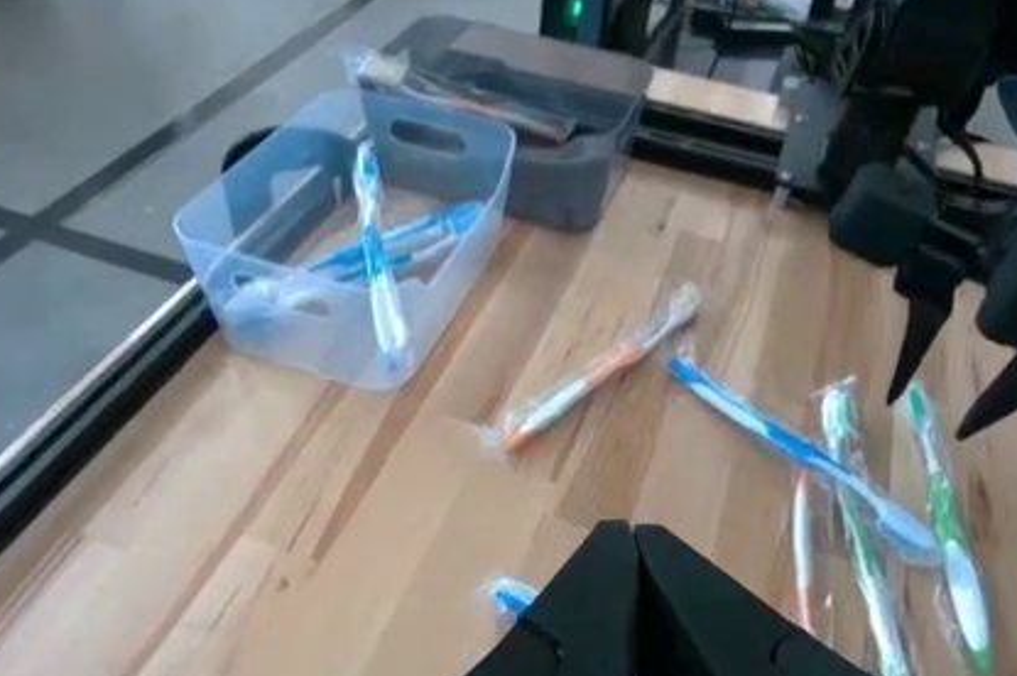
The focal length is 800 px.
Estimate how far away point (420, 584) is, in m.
0.379
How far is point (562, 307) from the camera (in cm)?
52.8
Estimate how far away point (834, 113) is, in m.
0.699
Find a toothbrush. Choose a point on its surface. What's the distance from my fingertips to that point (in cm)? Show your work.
Where the fingertips would meet: at (632, 573), depth ≈ 11.0 cm
Toothbrush: at (910, 537), depth ≈ 40.1 cm
Forward = object depth - fingertip depth = 40.1 - 11.0 = 29.1 cm
Right of the fingertips ≈ 16.8 cm
Down from the fingertips ≈ 3.3 cm
Distance = sqrt(forward^2 + right^2 + down^2) = sqrt(29.1^2 + 16.8^2 + 3.3^2) = 33.8 cm
